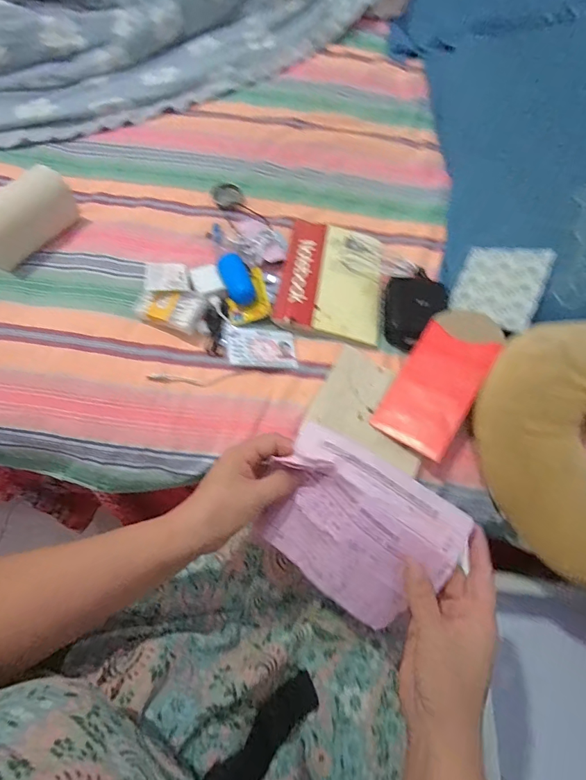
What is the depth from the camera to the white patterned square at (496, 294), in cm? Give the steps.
Edge pixels: (537, 248), (505, 330)
Physical span across the line of sight ~ 11.6 cm
Apparent span = sqrt((537 - 505)**2 + (330 - 248)**2) = 88 px
Focal length ~ 410 px
Distance from the camera = focal length * physical span / apparent span = 410 * 11.6 / 88 = 54.0 cm
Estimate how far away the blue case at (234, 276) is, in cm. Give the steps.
Edge pixels: (226, 253), (248, 305)
Physical span across the line of sight ~ 7.5 cm
Apparent span = sqrt((248 - 226)**2 + (305 - 253)**2) = 56 px
Distance from the camera = focal length * physical span / apparent span = 410 * 7.5 / 56 = 54.9 cm
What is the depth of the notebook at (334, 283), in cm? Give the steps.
Edge pixels: (282, 269), (381, 293)
Physical span across the line of sight ~ 14.3 cm
Apparent span = sqrt((381 - 282)**2 + (293 - 269)**2) = 102 px
Distance from the camera = focal length * physical span / apparent span = 410 * 14.3 / 102 = 57.5 cm
